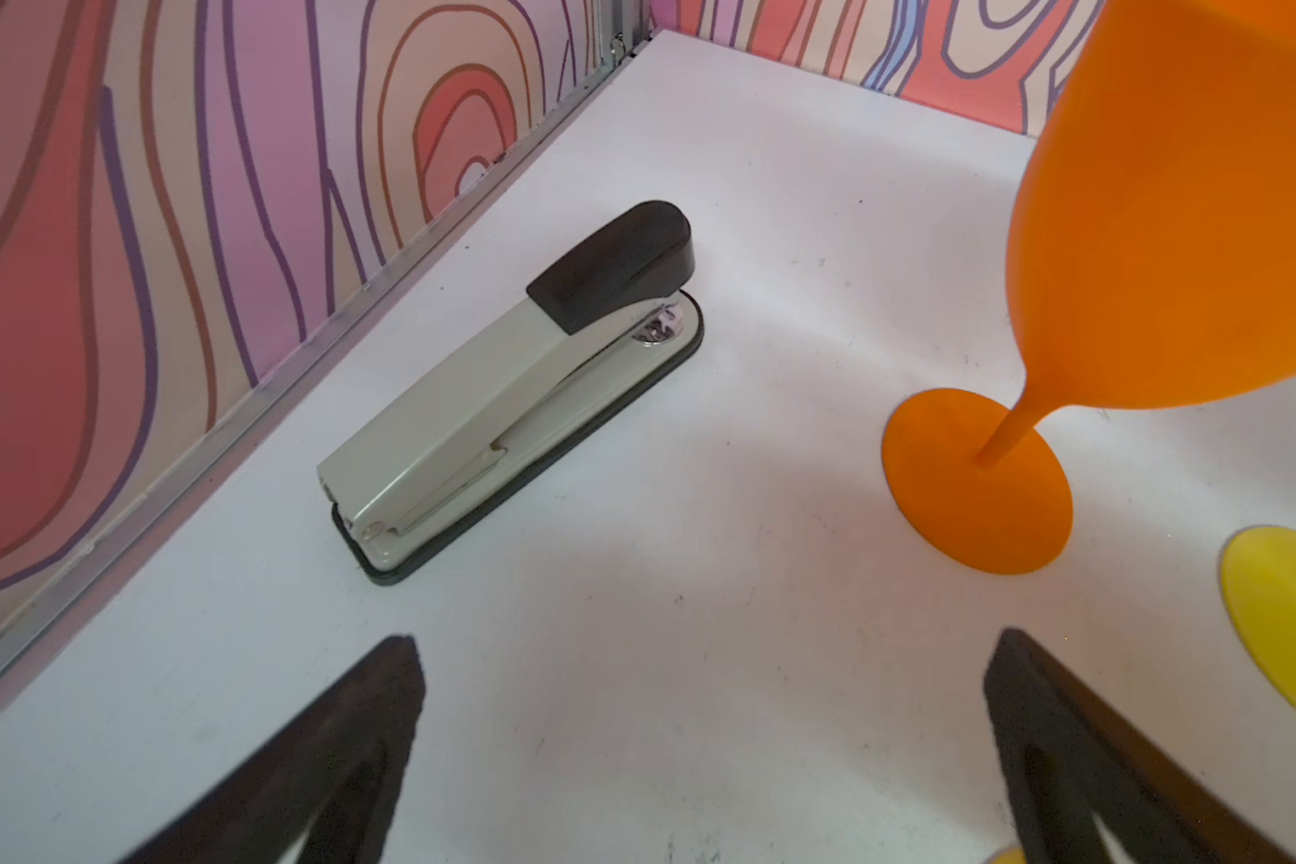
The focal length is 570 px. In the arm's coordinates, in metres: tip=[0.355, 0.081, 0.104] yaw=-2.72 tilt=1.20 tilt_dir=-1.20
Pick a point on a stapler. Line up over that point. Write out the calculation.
Stapler: pixel (601, 329)
Going straight down, the gripper lands at: (654, 770)
Error right in the picture ≈ -0.025 m
Error up in the picture ≈ 0.115 m
Picture right, in the arm's axes = (cos(yaw), sin(yaw)) = (cos(-2.72), sin(-2.72)) = (-0.912, -0.409)
Picture up, in the arm's axes = (-sin(yaw), cos(yaw)) = (0.409, -0.912)
Move = error right * picture right + error up * picture up = -0.025 * (-0.912, -0.409) + 0.115 * (0.409, -0.912) = (0.070, -0.095) m
Target = tip + move = (0.355, 0.081) + (0.070, -0.095) = (0.425, -0.014) m
Length of the move = sqrt(0.070^2 + (-0.095)^2) = 0.118 m
Lined up to begin with (within 0.02 m)? 0.118 >= 0.02, so no
